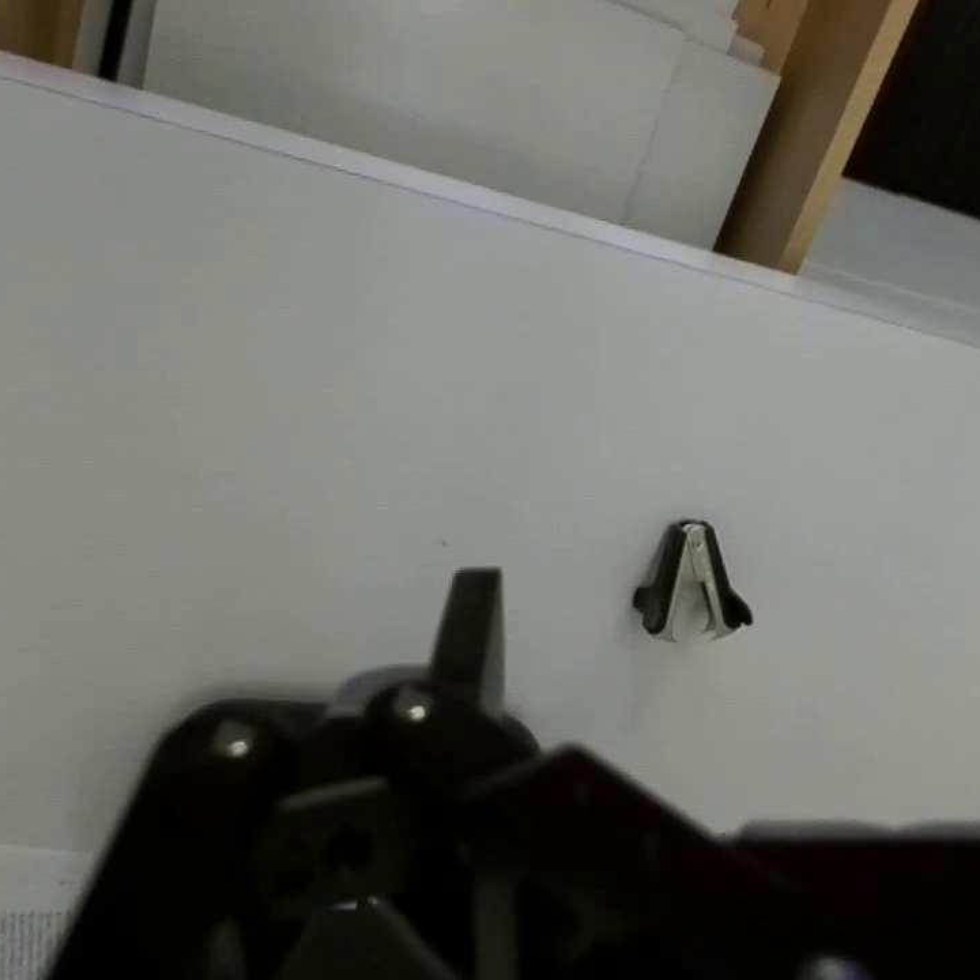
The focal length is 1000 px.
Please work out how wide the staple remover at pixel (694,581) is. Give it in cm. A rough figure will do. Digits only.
5
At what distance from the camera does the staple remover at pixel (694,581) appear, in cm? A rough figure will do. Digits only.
46
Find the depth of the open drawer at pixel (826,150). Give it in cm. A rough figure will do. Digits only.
43
